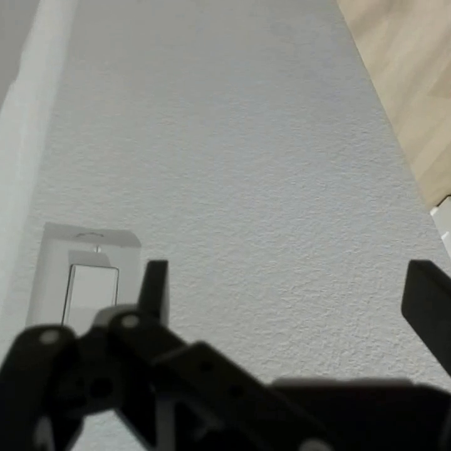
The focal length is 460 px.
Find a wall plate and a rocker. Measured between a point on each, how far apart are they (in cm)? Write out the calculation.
Wall plate: at (51, 278), depth ≈ 31.6 cm
Rocker: at (94, 285), depth ≈ 31.8 cm
Offset in the image plane ≈ 3.0 cm
Depth offset = 31.8 - 31.6 = 0.2 cm
Total distance = √(offset in the image plane² + depth offset²) = √(3.0² + 0.2²) = 3.0 cm
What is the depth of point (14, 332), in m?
0.294
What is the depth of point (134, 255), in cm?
34.3
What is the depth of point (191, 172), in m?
0.412
